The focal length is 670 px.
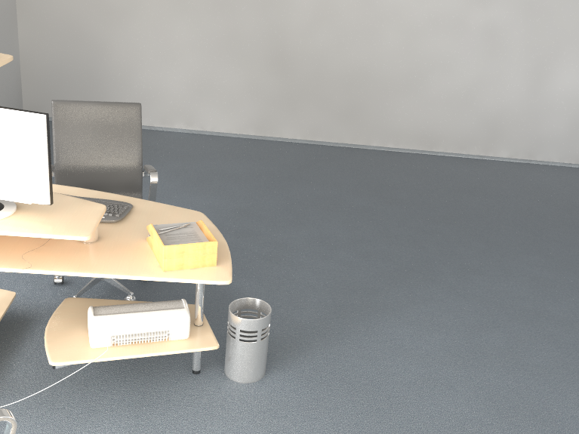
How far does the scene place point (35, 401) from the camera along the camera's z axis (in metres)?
3.05

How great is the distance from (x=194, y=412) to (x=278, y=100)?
4543 millimetres

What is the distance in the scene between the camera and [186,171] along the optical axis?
6038 millimetres

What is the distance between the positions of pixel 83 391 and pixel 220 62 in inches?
175

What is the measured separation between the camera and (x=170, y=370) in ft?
11.0

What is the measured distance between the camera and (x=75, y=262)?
109 inches

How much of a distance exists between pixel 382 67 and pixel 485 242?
101 inches

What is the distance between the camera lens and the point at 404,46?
22.7ft

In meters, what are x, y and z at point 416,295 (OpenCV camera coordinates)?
(0.82, 0.51, 4.30)

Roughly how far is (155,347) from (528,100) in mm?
5545

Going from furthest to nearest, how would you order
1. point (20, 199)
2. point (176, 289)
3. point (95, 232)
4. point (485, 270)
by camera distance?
point (485, 270) → point (176, 289) → point (95, 232) → point (20, 199)

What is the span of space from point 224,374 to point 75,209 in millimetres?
1115

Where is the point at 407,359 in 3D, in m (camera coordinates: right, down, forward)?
(0.64, 0.78, 3.62)

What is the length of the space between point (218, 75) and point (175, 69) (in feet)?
1.43

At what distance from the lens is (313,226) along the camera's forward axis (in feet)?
17.0

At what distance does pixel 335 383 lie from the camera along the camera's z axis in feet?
11.0

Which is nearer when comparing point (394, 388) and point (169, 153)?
point (394, 388)

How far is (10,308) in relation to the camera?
12.3 ft

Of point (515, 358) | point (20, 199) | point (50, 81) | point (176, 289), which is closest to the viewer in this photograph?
point (20, 199)

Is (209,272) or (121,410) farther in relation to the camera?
(121,410)

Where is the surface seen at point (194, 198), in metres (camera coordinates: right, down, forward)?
(-0.77, -0.15, 5.46)

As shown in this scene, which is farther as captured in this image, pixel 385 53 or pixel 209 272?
pixel 385 53

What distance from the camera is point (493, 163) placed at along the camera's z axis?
7.27m
